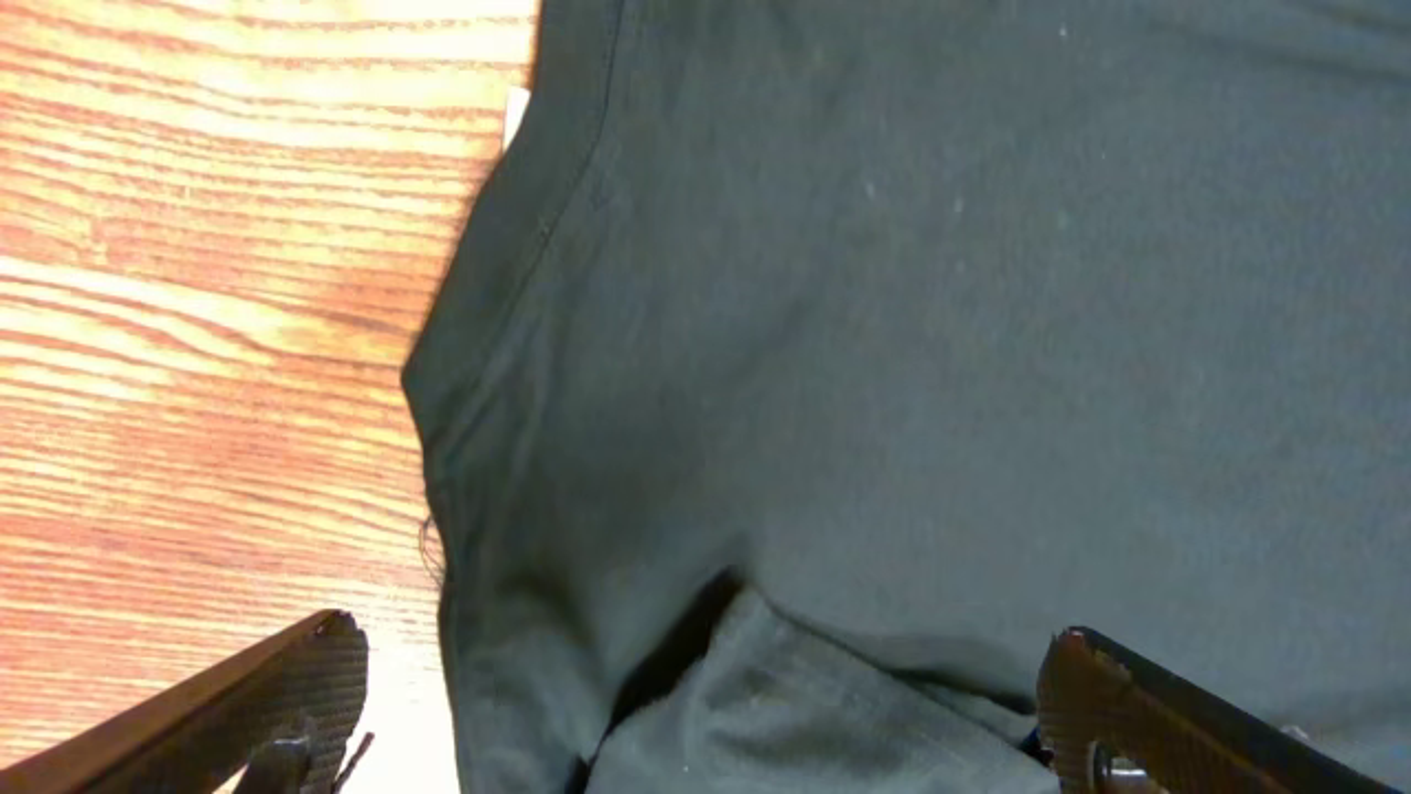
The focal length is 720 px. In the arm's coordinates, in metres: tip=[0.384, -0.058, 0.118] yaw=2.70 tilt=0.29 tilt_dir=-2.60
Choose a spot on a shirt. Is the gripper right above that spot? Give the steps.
Shirt: pixel (885, 331)
Where the gripper would land: (637, 422)
Error right in the image ≈ 0.078 m
Error up in the image ≈ 0.027 m
Image right, in the arm's axes = (cos(yaw), sin(yaw)) = (cos(2.70), sin(2.70)) = (-0.904, 0.427)
Image up, in the arm's axes = (-sin(yaw), cos(yaw)) = (-0.427, -0.904)
Move = error right × image right + error up × image up = 0.078 × (-0.904, 0.427) + 0.027 × (-0.427, -0.904) = (-0.082, 0.009) m
Target = tip + move = (0.384, -0.058) + (-0.082, 0.009) = (0.302, -0.049) m
Length of the move = √((-0.082)² + 0.009²) = 0.082 m
Lined up (within 0.02 m)? 0.082 ≥ 0.02, so no
